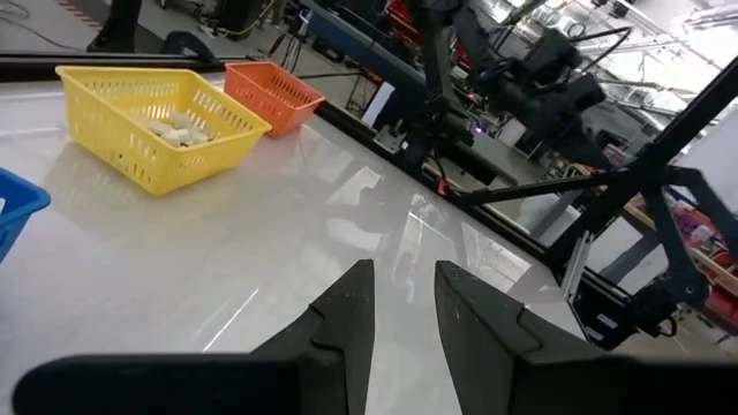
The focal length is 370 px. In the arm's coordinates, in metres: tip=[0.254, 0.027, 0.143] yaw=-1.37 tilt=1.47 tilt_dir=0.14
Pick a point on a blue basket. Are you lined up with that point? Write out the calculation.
Blue basket: at (27, 197)
Spot straight below the gripper: below the picture
Error right in the picture ≈ -0.147 m
Error up in the picture ≈ 0.072 m
Picture right, in the arm's axes = (cos(yaw), sin(yaw)) = (cos(-1.37), sin(-1.37)) = (0.199, -0.980)
Picture up, in the arm's axes = (-sin(yaw), cos(yaw)) = (0.980, 0.199)
Move = error right × picture right + error up × picture up = -0.147 × (0.199, -0.980) + 0.072 × (0.980, 0.199) = (0.041, 0.158) m
New position = tip + move = (0.254, 0.027) + (0.041, 0.158) = (0.295, 0.185) m
Distance to move = √(0.041² + 0.158²) = 0.163 m
Lined up (within 0.02 m)? 0.163 ≥ 0.02, so no
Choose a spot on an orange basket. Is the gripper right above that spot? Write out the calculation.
Orange basket: at (272, 97)
Spot straight below the gripper: below the picture
Error right in the picture ≈ -0.113 m
Error up in the picture ≈ 0.420 m
Picture right, in the arm's axes = (cos(yaw), sin(yaw)) = (cos(-1.37), sin(-1.37)) = (0.199, -0.980)
Picture up, in the arm's axes = (-sin(yaw), cos(yaw)) = (0.980, 0.199)
Move = error right × picture right + error up × picture up = -0.113 × (0.199, -0.980) + 0.420 × (0.980, 0.199) = (0.389, 0.194) m
New position = tip + move = (0.254, 0.027) + (0.389, 0.194) = (0.643, 0.221) m
Distance to move = √(0.389² + 0.194²) = 0.435 m
Lined up (within 0.02 m)? 0.435 ≥ 0.02, so no
